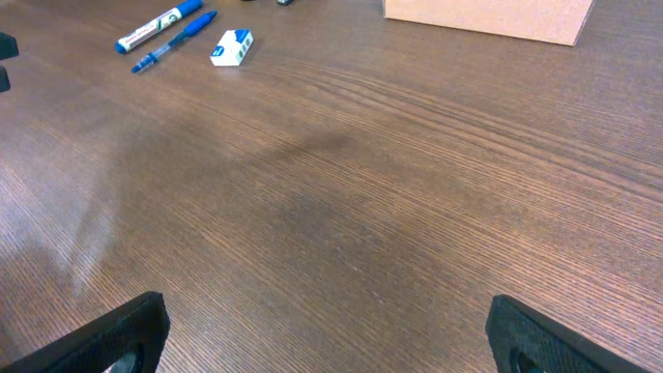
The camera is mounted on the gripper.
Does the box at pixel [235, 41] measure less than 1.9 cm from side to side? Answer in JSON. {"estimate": false}
